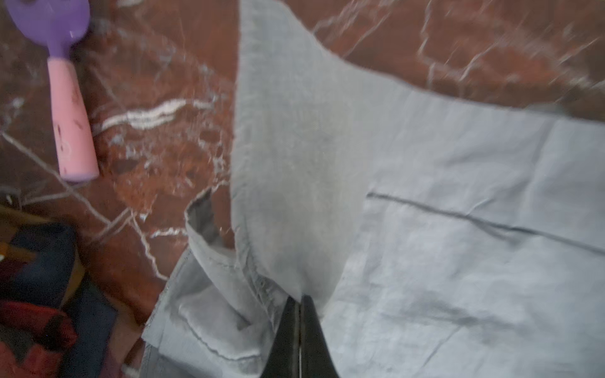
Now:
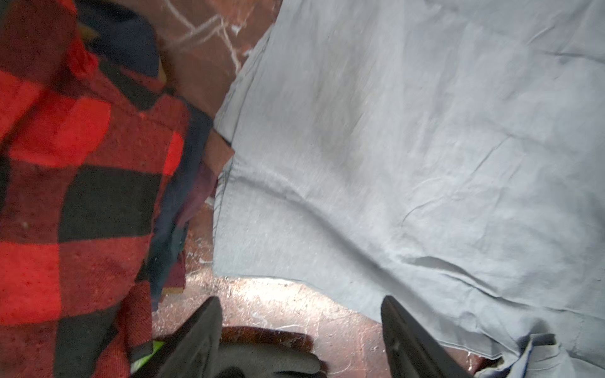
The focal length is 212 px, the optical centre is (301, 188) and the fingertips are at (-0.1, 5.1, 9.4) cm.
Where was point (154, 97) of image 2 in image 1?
[30, 344]
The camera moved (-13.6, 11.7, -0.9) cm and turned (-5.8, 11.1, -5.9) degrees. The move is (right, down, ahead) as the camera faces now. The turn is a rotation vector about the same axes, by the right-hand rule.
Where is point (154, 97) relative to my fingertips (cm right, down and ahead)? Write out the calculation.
In image 1: (30, 344)
Lens distortion: small
Corrected for the turn = (30, 344) rotated by (5.8, -11.1, 5.9) degrees = (-106, 322)
Shift in x = -106 - 154 = -260 px
Pixels from centre = -106 - 301 = -407 px
Depth = (focal length * move right - pixels from centre * move ahead) / shift = (212 * (-13.6) - (-407) * (-0.9)) / (-260) = (-2883.2 - 366.3) / (-260) = -3249.5 / (-260) = 12.5 cm
Right of the camera: about -8.7 cm
Down from the camera: about -5.0 cm
Offset = (right, down, depth) - fingertips = (-8.7, -5.0, 12.5) - (-0.1, 5.1, 9.4) = (-8.6, -10.1, 3.1) cm
Would the fingertips close on that exact spot? no
